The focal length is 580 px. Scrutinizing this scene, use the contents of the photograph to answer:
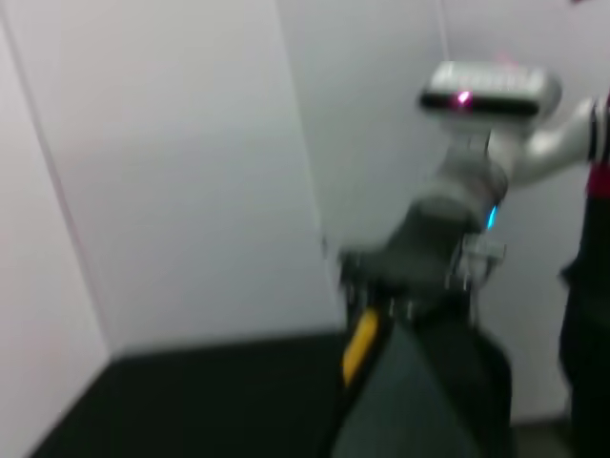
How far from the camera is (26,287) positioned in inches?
32.36

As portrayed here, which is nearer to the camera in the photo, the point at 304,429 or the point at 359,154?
the point at 304,429

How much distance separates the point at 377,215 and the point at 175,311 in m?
0.378

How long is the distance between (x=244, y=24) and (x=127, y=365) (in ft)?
1.953

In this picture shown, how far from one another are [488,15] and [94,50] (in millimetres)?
586

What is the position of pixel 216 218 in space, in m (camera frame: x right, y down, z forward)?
(-0.133, -0.022, 0.944)

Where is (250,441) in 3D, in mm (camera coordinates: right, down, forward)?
(-62, 268, 746)

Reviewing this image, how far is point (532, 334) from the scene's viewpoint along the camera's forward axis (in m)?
1.053

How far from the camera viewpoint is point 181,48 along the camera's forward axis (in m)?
0.877

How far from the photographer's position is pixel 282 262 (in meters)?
0.961

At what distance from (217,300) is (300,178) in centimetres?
25.2

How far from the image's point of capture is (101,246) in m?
0.964

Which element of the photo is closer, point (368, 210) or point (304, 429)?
point (304, 429)

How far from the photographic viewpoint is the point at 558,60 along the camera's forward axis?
86.9cm

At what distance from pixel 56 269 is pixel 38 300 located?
6.8 cm

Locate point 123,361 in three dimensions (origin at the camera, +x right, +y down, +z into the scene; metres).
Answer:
(-0.302, 0.224, 1.008)

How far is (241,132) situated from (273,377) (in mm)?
381

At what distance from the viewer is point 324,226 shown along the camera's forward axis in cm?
94.2

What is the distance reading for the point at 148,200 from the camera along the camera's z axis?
94.3cm

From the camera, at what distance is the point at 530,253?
1.009m
